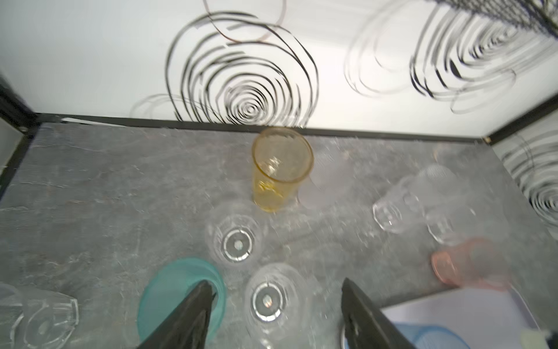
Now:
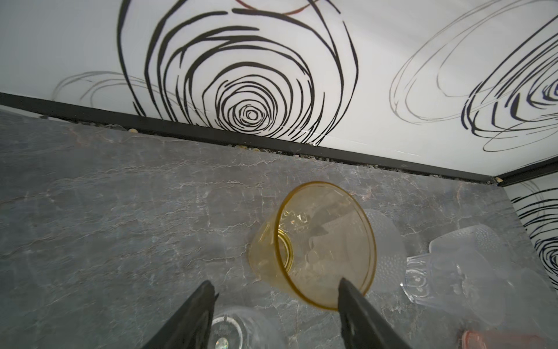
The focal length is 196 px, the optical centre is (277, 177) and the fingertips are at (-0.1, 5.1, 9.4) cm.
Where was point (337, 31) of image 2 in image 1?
[293, 44]
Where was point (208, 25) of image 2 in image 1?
[215, 55]
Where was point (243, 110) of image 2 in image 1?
[244, 107]
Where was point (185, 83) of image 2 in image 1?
[205, 93]
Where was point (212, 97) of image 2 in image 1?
[222, 101]
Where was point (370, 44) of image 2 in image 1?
[317, 46]
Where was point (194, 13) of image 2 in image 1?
[206, 50]
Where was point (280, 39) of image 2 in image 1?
[258, 55]
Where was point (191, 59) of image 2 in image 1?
[207, 77]
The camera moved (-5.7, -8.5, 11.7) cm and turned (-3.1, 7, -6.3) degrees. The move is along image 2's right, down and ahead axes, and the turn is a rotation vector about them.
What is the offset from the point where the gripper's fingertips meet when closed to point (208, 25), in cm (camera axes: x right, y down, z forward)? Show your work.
Same point in image 1: (215, 55)
Lens distortion: small
Corrected for the turn = (215, 55) rotated by (3.1, -7, 6.3) degrees = (200, 26)
Parallax in x = 200 - 208 = -8 px, too small to triangulate
Depth ≈ 20.7 cm
Right of the camera ≈ -7.3 cm
Down from the camera ≈ -15.1 cm
Offset = (right, down, depth) - fingertips = (-7.3, -15.1, 20.7) - (-0.1, 5.1, 9.4) = (-7.2, -20.2, 11.3) cm
Between the fingers? no
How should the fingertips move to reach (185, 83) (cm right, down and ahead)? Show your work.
Same point in image 1: (205, 93)
Lens distortion: small, but non-square pixels can throw off triangulation
Depth ≈ 25.9 cm
Right of the camera ≈ -12.2 cm
Down from the camera ≈ -11.7 cm
Offset = (right, down, depth) - fingertips = (-12.2, -11.7, 25.9) - (-0.1, 5.1, 9.4) = (-12.1, -16.8, 16.5) cm
Between the fingers? no
